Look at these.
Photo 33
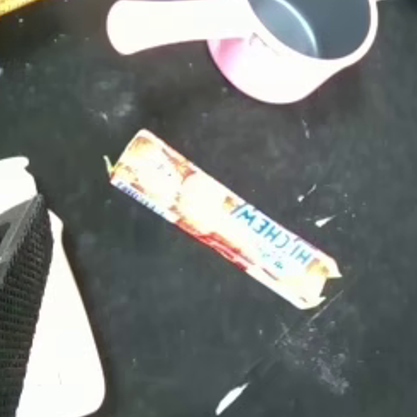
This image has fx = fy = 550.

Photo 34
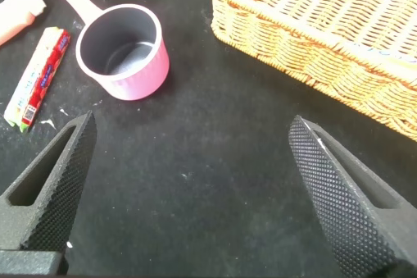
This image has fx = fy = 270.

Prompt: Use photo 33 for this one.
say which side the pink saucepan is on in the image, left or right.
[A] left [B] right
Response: [B]

